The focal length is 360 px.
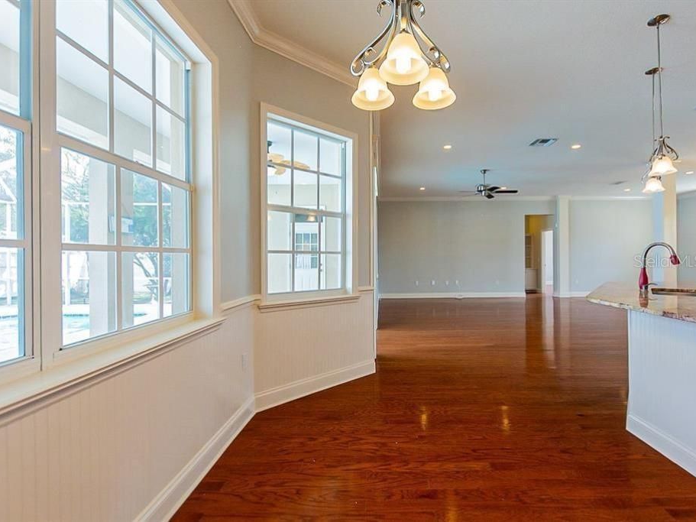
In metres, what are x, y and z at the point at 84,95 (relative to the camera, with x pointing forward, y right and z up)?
(1.34, -0.98, 0.62)

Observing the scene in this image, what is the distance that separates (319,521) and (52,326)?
53.8 inches

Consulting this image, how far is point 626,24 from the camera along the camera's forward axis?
100 inches

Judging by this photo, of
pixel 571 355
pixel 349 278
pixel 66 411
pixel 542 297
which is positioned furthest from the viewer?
pixel 542 297

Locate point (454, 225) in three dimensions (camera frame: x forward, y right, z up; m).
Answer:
(10.32, 3.04, 1.00)

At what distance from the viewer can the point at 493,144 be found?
5.44 m

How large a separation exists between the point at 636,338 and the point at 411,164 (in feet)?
15.7

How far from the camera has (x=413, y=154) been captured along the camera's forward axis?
232 inches

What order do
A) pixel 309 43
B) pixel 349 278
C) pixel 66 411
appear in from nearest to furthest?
pixel 66 411 < pixel 309 43 < pixel 349 278

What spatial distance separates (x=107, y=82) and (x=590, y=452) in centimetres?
316

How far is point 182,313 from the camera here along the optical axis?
1.95 m

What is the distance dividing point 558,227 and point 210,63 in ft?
34.1

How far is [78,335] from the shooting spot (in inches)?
51.4

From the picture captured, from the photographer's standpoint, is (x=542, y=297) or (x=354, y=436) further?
(x=542, y=297)

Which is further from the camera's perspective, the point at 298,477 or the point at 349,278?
the point at 349,278

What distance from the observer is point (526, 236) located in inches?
472

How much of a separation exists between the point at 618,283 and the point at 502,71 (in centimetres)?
224

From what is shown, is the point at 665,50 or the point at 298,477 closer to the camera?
the point at 298,477

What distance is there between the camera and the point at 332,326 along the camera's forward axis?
128 inches

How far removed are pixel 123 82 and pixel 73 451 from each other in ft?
4.67

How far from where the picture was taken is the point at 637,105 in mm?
3947

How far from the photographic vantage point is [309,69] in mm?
3025

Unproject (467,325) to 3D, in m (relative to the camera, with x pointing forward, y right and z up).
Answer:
(6.26, 2.06, -1.12)
